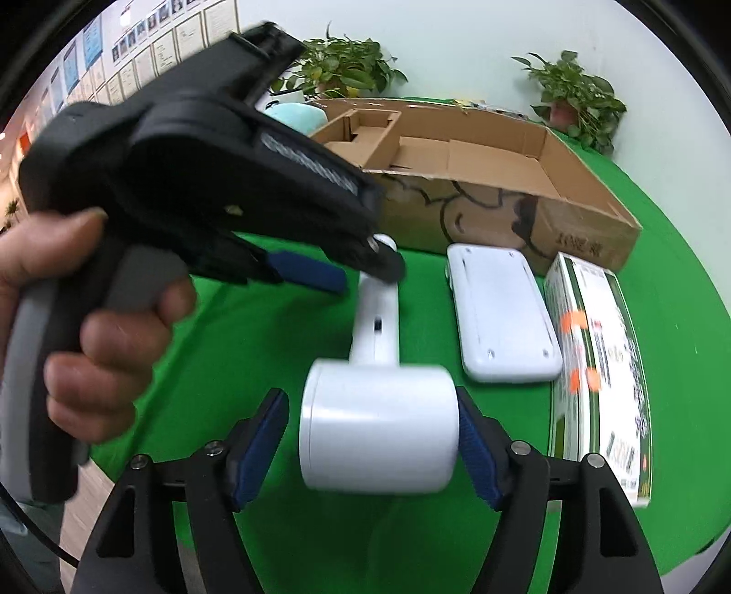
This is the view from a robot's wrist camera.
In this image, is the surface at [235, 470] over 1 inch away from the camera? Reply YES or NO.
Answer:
YES
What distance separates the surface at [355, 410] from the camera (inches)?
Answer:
I'd estimate 3.9 inches.
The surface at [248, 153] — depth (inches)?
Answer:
It's 2.4 inches away.
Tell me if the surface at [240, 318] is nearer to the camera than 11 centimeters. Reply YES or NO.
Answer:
NO
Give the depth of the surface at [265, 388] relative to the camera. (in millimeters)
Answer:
Roughly 161 millimeters from the viewpoint.
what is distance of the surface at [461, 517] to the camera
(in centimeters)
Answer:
The surface at [461, 517] sits about 11.0 centimeters away.
